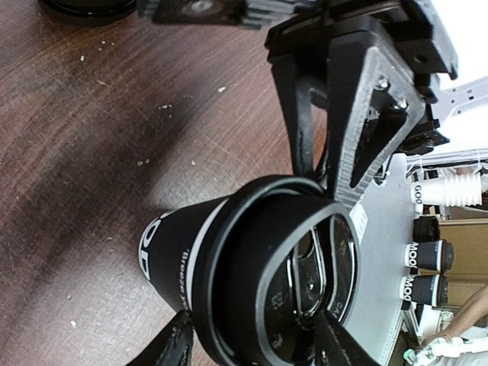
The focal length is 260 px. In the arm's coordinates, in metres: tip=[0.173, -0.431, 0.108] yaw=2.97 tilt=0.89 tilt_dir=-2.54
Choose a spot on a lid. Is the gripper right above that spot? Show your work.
Lid: at (305, 267)
Going straight down, the gripper lands at: (253, 323)
Error right in the picture ~ 0.017 m
Error up in the picture ~ 0.023 m
Picture right, in the arm's axes = (cos(yaw), sin(yaw)) = (cos(2.97), sin(2.97)) = (-0.985, 0.171)
Picture up, in the arm's axes = (-sin(yaw), cos(yaw)) = (-0.171, -0.985)
Move = error right * picture right + error up * picture up = 0.017 * (-0.985, 0.171) + 0.023 * (-0.171, -0.985) = (-0.021, -0.020) m
Goal = tip + move = (0.173, -0.431) + (-0.021, -0.020) = (0.152, -0.451) m
Distance to move = sqrt((-0.021)**2 + (-0.020)**2) = 0.029 m
Lined up (within 0.02 m)? 0.029 >= 0.02, so no
